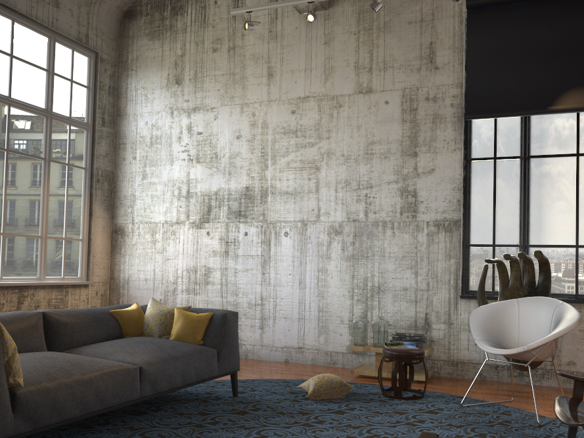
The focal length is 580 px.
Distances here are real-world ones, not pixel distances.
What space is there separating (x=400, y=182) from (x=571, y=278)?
2245mm

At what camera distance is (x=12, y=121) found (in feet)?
24.3

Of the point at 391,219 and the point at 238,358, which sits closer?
the point at 238,358

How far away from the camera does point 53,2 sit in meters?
7.98

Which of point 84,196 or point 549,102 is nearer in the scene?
point 549,102

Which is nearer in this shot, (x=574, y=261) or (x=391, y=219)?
(x=574, y=261)

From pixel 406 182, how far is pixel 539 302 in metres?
2.35

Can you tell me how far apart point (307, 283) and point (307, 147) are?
1798 mm

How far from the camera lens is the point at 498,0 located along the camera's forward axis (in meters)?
6.84

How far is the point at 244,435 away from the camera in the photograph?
4220mm

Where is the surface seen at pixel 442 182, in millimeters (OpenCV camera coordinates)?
(1818, -435, 7026)

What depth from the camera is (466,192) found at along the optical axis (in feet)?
22.9

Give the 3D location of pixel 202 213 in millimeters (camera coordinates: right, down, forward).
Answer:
(-1277, -72, 8316)

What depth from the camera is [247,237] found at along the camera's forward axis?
7996 mm

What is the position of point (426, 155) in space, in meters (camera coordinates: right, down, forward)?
(1.64, -0.77, 7.13)

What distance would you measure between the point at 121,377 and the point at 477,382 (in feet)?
13.7

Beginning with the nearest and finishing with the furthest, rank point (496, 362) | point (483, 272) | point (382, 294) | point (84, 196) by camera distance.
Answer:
point (483, 272) < point (496, 362) < point (382, 294) < point (84, 196)

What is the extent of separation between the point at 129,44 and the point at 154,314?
532cm

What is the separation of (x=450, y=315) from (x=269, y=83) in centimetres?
392

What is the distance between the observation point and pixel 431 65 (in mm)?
7209

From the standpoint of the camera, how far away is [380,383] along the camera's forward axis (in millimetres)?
5767

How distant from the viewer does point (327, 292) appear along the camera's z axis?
24.5 ft

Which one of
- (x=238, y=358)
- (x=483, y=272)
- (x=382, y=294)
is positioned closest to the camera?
(x=238, y=358)
